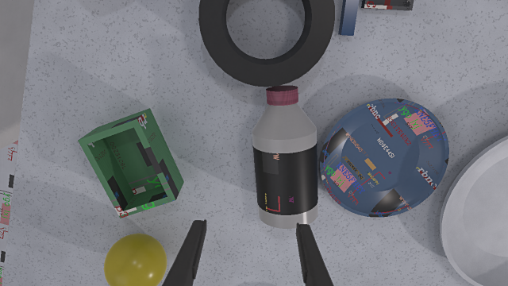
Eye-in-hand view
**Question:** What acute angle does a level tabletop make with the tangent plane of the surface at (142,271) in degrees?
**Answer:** 37°

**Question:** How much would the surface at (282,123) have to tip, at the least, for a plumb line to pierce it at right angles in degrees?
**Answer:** 36°

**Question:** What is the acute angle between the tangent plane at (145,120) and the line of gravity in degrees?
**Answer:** 0°

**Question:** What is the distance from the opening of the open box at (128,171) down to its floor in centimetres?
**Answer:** 3.7 cm

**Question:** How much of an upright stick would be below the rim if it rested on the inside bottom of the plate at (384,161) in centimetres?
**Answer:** 1.3 cm

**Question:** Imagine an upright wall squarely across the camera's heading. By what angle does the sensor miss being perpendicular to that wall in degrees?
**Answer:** 19°

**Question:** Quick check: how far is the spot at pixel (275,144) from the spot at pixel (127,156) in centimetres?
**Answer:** 16.9 cm

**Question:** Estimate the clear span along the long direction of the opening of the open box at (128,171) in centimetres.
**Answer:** 7.7 cm

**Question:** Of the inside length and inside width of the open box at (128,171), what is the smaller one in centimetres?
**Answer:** 5.0 cm

